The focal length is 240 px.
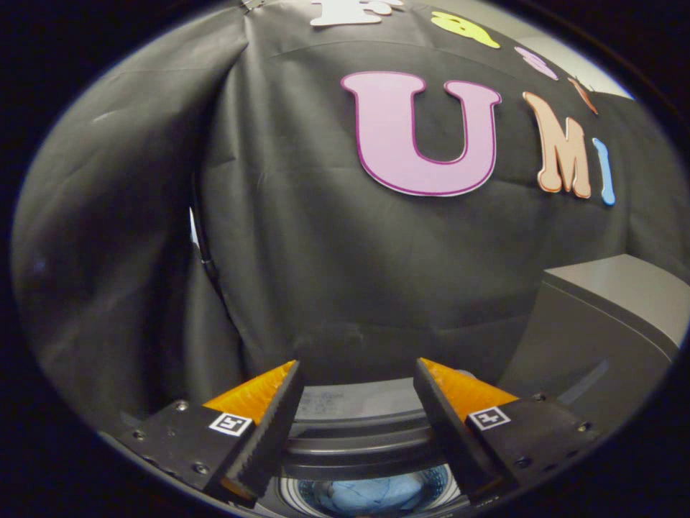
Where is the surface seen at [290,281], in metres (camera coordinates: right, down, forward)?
(-0.094, 0.043, 0.392)

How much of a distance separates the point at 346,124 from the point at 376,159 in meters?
0.087

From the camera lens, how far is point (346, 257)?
39.3cm

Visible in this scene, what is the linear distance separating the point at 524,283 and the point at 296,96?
25.22 inches

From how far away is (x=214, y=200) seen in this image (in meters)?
0.323

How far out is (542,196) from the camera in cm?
36.1

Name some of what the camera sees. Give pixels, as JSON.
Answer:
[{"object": "washer", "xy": [364, 445]}, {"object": "grey slab", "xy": [604, 338]}, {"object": "clothes", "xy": [366, 497]}]

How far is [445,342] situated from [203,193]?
0.573 m

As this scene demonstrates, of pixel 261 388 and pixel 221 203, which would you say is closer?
pixel 261 388

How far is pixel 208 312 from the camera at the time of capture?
1.111ft

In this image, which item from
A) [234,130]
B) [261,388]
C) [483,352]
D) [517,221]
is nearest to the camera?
[261,388]

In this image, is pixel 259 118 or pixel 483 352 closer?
pixel 259 118

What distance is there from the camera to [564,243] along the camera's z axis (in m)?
0.397

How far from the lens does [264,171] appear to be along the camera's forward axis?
0.340 m

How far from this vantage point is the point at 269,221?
0.361 m

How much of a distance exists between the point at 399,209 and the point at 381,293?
17.2 centimetres

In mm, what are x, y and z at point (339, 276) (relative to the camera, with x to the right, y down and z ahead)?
(-9, 34, 400)

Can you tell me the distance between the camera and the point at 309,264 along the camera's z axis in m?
0.390
